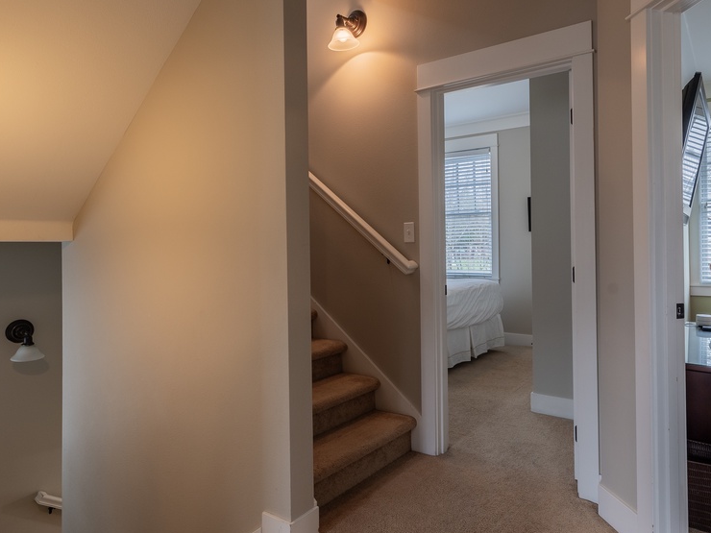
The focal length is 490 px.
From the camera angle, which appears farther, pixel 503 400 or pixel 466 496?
pixel 503 400

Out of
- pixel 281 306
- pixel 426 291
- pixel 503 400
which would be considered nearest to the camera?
pixel 281 306

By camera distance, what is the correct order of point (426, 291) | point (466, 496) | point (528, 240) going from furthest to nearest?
point (528, 240) > point (426, 291) > point (466, 496)

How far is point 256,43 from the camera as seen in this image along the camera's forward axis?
1.90m

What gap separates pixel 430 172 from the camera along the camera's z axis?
2.54m

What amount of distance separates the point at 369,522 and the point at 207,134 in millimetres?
1736

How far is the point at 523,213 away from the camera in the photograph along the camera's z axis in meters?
5.58

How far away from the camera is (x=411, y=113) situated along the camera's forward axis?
8.66ft

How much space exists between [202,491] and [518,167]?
4.77m

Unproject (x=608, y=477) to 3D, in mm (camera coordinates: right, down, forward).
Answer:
(1056, 875, 1927)

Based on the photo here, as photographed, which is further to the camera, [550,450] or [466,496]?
[550,450]

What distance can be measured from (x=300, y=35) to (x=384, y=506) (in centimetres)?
198

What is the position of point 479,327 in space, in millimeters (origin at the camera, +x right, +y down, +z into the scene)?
(1326, 638, 4983)

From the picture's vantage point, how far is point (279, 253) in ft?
6.05

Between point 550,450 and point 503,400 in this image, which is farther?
point 503,400

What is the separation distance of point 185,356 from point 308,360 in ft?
2.02

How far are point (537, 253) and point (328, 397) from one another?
1723 mm

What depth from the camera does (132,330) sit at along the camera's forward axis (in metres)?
2.48

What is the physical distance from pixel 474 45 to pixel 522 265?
3631 mm

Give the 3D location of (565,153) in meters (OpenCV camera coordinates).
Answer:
(1.37, -0.73, 2.98)

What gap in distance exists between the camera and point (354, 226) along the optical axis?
289 centimetres

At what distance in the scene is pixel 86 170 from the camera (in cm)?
256

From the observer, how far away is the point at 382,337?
9.25 ft
